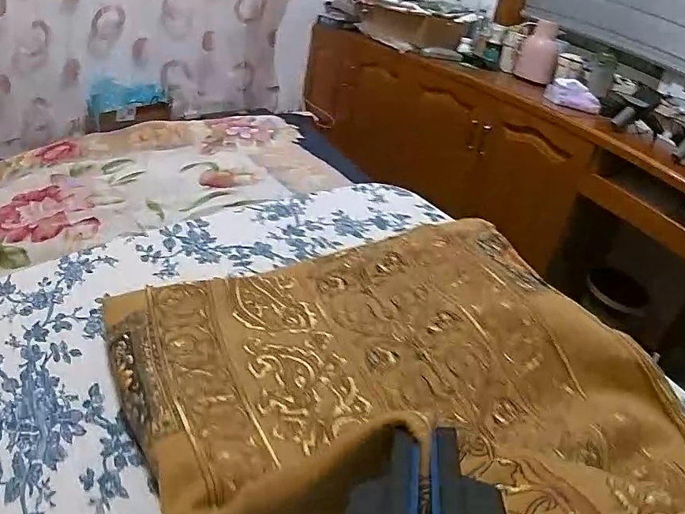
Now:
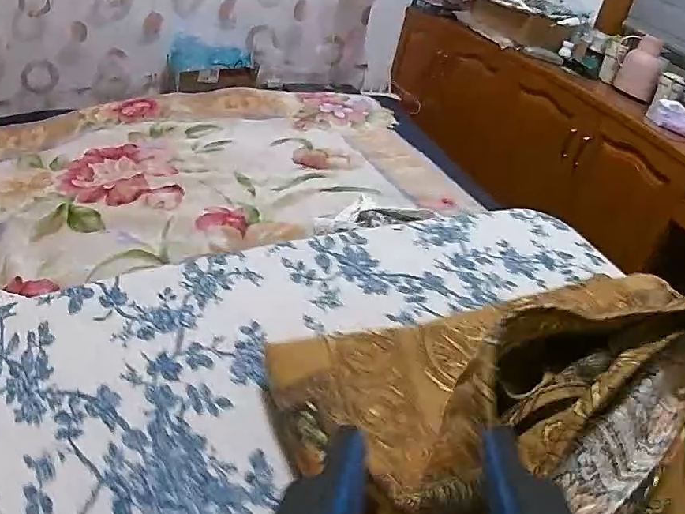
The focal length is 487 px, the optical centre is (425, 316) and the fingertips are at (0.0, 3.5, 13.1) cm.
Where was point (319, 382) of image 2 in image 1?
[134, 319]
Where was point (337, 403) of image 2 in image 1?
[147, 337]
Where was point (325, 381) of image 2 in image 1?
[139, 319]
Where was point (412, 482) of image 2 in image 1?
[202, 396]
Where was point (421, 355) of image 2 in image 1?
[230, 301]
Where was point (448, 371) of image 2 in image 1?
[255, 313]
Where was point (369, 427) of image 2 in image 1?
[172, 355]
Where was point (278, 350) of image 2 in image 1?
[109, 302]
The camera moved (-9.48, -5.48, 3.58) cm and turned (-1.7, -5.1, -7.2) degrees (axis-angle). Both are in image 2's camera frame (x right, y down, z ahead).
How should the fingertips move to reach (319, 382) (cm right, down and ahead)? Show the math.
Match in image 1: (134, 319)
Lens distortion: too large to triangulate
Depth by eye ≈ 21.8 cm
Right of the camera ≈ -4.9 cm
Down from the camera ≈ 3.0 cm
Offset = (right, down, depth) − fingertips = (-4.9, 3.0, 21.8) − (0.0, 3.5, 13.1) = (-4.9, -0.5, 8.7) cm
Is that point where the fingertips would close? no
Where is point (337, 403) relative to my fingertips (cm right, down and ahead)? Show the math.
Match in image 1: (147, 337)
Lens distortion: too large to triangulate
Depth by eye ≈ 21.4 cm
Right of the camera ≈ -4.0 cm
Down from the camera ≈ 3.9 cm
Offset = (right, down, depth) − fingertips = (-4.0, 3.9, 21.4) − (0.0, 3.5, 13.1) = (-4.0, 0.4, 8.3) cm
Is that point where the fingertips would close? no
